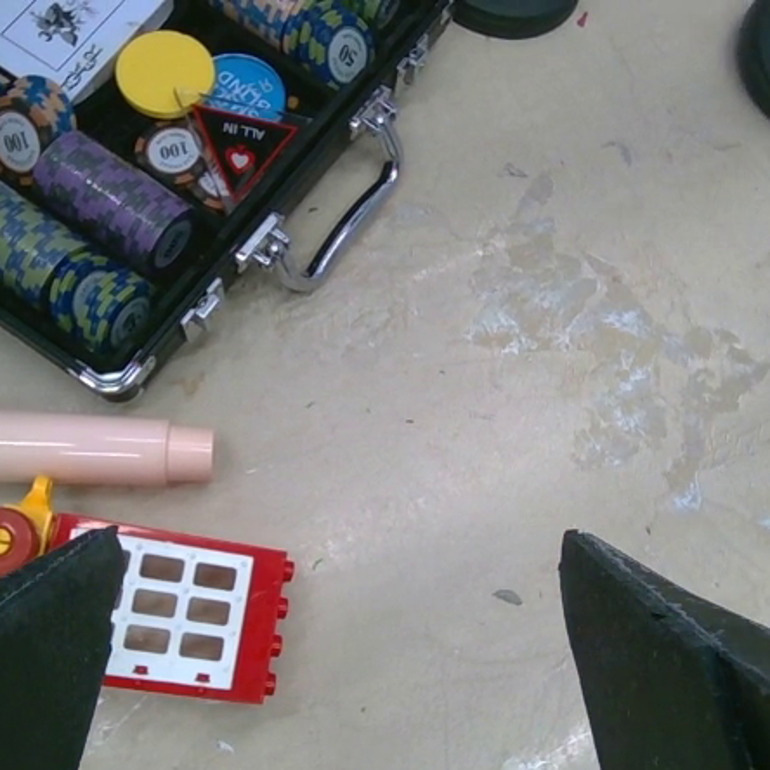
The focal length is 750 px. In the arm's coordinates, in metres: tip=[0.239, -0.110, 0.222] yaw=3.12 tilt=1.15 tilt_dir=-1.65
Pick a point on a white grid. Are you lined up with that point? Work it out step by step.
White grid: at (177, 668)
Going straight down, the gripper lands at: (301, 607)
Error right in the picture ≈ -0.050 m
Error up in the picture ≈ -0.026 m
Picture right, in the arm's axes = (cos(yaw), sin(yaw)) = (cos(3.12), sin(3.12)) = (-1.000, 0.022)
Picture up, in the arm's axes = (-sin(yaw), cos(yaw)) = (-0.022, -1.000)
Move = error right × picture right + error up × picture up = -0.050 × (-1.000, 0.022) + (-0.026) × (-0.022, -1.000) = (0.051, 0.025) m
New position = tip + move = (0.239, -0.110) + (0.051, 0.025) = (0.290, -0.085) m
Length of the move = √(0.051² + 0.025²) = 0.057 m
Lined up (within 0.02 m)? 0.057 ≥ 0.02, so no
